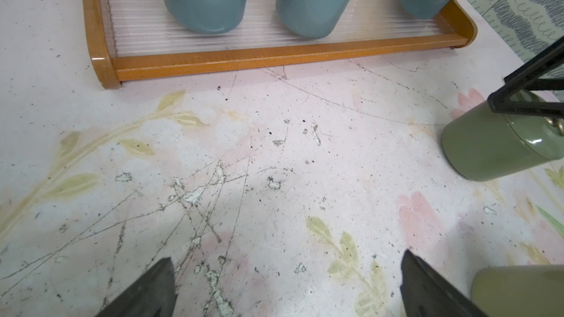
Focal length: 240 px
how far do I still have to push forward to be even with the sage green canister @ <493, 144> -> 14.1 centimetres.
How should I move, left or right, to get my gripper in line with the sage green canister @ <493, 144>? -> Right.
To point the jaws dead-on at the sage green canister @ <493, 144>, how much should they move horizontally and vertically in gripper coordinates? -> Right: 20.1 centimetres / down: 2.2 centimetres.
